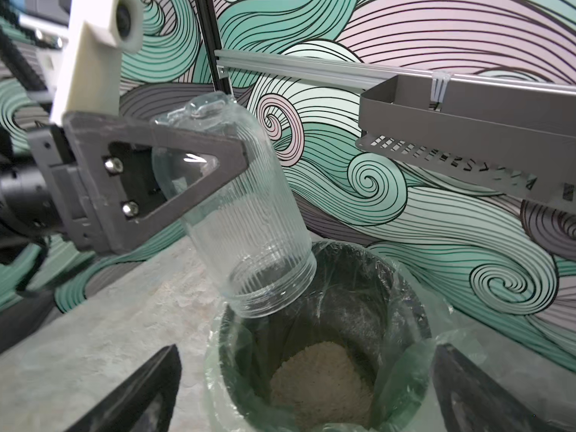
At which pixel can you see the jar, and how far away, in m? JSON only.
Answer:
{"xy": [245, 240], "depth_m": 0.169}

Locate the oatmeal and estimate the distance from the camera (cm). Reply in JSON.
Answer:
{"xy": [320, 378], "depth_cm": 42.1}

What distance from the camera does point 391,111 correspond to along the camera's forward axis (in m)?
0.282

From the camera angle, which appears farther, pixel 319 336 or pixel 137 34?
pixel 319 336

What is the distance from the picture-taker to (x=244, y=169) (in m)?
0.143

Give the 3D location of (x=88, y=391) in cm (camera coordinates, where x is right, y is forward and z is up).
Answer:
(-34.3, 46.5, -28.2)

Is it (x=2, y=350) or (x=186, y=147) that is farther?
(x=2, y=350)

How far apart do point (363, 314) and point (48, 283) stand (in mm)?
694

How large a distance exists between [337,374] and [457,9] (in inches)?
20.56

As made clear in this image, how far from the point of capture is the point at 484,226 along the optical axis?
0.418 meters

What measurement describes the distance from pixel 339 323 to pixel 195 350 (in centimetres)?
28.3

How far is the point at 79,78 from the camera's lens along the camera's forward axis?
0.135 m

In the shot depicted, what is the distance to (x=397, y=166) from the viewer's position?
18.93 inches

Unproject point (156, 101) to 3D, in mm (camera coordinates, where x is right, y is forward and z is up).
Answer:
(-312, 626, 255)

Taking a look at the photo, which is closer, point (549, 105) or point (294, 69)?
point (549, 105)

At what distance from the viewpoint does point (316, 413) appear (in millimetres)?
383

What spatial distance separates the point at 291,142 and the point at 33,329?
722 mm

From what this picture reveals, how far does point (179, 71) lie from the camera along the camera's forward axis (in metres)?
0.639

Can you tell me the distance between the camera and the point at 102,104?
152 millimetres
